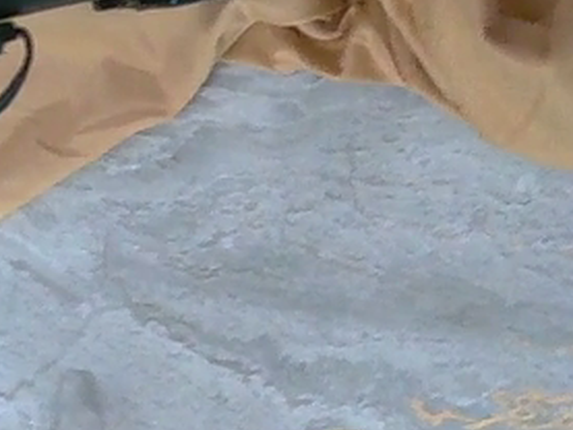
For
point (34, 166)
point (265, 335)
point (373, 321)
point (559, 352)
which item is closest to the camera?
point (559, 352)

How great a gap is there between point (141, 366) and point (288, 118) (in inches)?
4.53

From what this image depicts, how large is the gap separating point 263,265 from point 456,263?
69 millimetres

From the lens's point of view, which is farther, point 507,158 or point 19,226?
point 19,226

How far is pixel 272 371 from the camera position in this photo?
285mm

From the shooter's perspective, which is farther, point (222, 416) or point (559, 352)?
point (222, 416)

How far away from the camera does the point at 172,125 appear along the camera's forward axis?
0.30 metres

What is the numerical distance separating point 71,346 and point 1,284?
0.05 meters

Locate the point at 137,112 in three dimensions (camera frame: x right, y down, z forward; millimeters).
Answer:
(-56, -39, 300)

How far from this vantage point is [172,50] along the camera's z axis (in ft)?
0.96

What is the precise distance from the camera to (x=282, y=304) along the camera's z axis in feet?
0.92

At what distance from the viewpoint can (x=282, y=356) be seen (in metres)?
0.28

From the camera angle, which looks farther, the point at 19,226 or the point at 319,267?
the point at 19,226

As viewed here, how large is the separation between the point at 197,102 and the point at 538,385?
149 millimetres

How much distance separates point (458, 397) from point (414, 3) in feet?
0.39

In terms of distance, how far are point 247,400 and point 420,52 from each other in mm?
139

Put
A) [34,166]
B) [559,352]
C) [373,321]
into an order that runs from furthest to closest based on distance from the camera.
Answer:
[34,166], [373,321], [559,352]

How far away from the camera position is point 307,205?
274 millimetres

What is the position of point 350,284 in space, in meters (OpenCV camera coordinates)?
(0.021, 0.022, 0.268)

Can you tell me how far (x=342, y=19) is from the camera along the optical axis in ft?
0.82

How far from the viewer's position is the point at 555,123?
206 millimetres

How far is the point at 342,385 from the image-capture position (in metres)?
0.27

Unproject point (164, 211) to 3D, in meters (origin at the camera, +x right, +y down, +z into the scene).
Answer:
(-0.047, -0.001, 0.306)
